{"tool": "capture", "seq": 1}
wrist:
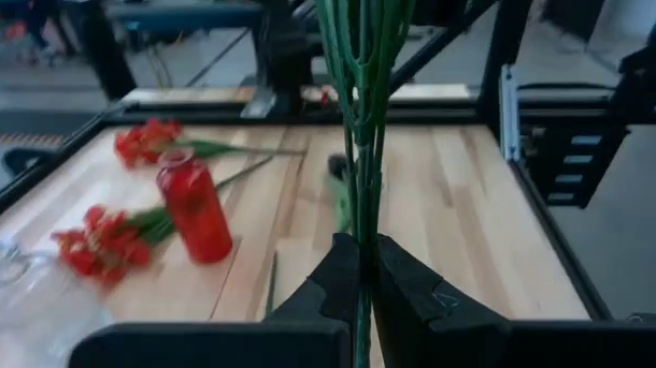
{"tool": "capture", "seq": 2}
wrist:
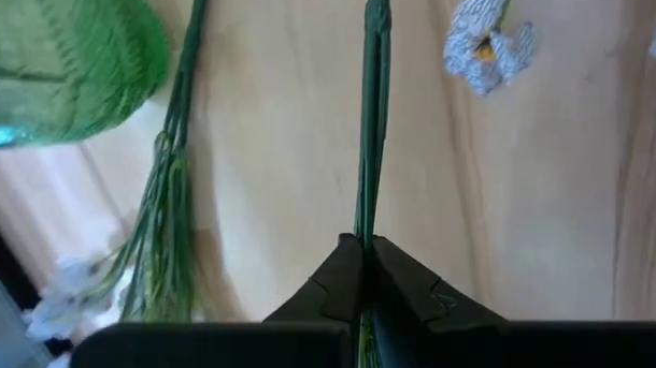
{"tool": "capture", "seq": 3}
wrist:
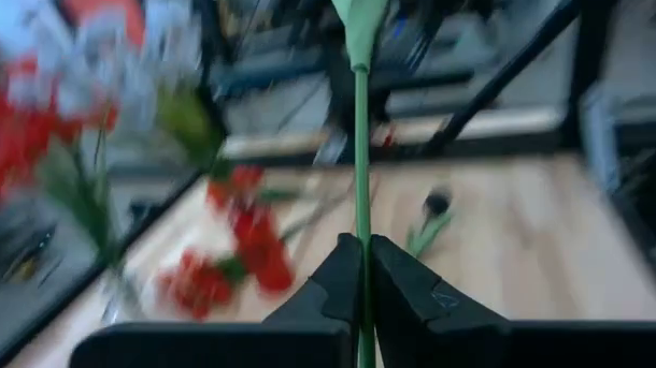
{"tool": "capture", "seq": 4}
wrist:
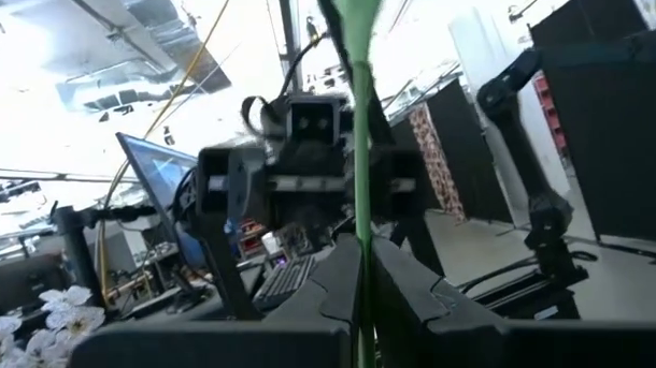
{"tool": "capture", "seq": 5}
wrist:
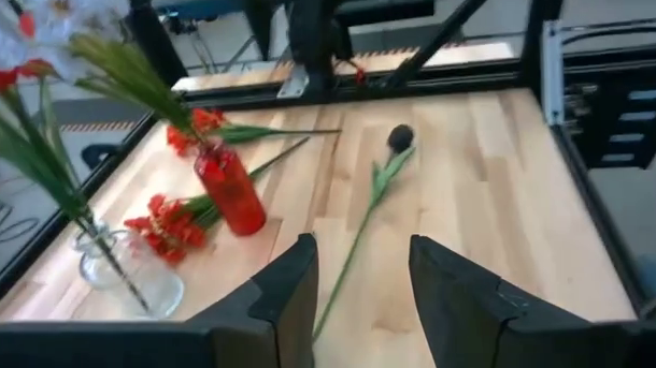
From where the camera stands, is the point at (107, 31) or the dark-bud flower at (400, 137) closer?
Going with the point at (107, 31).
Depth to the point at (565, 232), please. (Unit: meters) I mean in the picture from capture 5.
Around 0.368m.
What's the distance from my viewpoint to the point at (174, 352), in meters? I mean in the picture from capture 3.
It's roughly 0.036m from the lens.
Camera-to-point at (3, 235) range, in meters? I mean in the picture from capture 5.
The point at (3, 235) sits about 2.025m away.
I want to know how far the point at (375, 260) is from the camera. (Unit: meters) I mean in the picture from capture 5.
The depth is 0.392m.
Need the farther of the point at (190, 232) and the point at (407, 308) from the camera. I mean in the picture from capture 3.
The point at (190, 232), by depth.
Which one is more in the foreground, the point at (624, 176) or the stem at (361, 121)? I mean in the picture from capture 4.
Going with the stem at (361, 121).
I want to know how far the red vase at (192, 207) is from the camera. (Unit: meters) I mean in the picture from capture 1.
It's about 0.357m away.
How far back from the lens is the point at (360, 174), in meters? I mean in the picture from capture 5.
0.501m or so.
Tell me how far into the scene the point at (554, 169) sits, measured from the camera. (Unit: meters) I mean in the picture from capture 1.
Roughly 0.634m.
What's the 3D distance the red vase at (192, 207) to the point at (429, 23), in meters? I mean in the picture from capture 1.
Close to 0.275m.
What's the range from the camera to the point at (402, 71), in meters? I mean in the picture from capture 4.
Around 4.935m.
